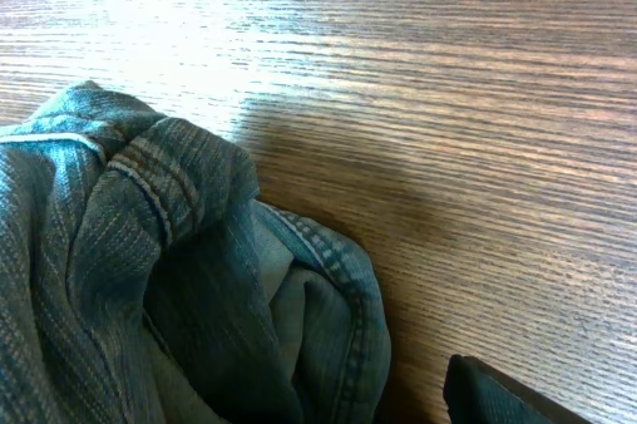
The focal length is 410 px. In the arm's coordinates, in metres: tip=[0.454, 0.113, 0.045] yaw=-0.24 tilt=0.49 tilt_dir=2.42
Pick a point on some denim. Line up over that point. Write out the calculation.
Denim: pixel (123, 311)
Where the gripper would land: (326, 311)
Gap right in the image ≈ -0.020 m
Gap up in the image ≈ 0.021 m
Image right, in the arm's axes = (cos(yaw), sin(yaw)) = (cos(-0.24), sin(-0.24)) = (0.971, -0.238)
Image up, in the arm's axes = (-sin(yaw), cos(yaw)) = (0.238, 0.971)
Move = gap right × image right + gap up × image up = -0.020 × (0.971, -0.238) + 0.021 × (0.238, 0.971) = (-0.014, 0.025) m
Target = tip + move = (0.454, 0.113) + (-0.014, 0.025) = (0.440, 0.138) m
Length of the move = √((-0.014)² + 0.025²) = 0.029 m
Already lined up (within 0.02 m)? 0.029 ≥ 0.02, so no
